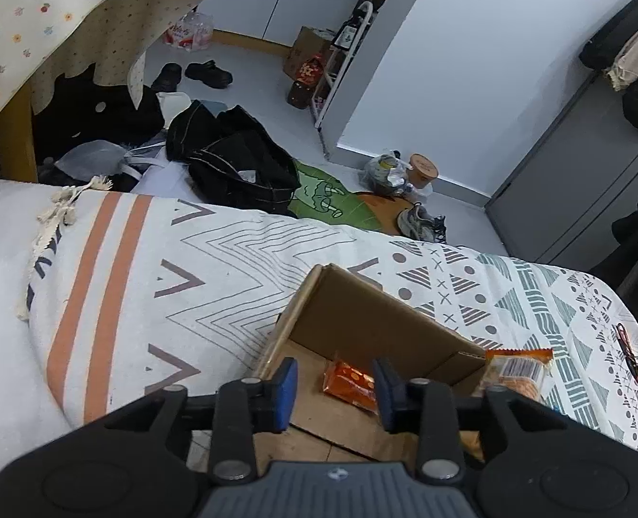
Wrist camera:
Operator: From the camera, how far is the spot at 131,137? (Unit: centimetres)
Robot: The camera is 92.9 centimetres from the spot at 131,137.
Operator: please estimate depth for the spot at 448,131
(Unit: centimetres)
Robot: The depth is 135.9 centimetres.
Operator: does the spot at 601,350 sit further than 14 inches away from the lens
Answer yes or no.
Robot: yes
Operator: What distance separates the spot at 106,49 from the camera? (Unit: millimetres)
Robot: Looks like 554 millimetres.
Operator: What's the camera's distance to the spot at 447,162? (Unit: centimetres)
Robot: I'd say 149.1 centimetres.
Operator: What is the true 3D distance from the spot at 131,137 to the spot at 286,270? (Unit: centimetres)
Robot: The distance is about 88.9 centimetres.
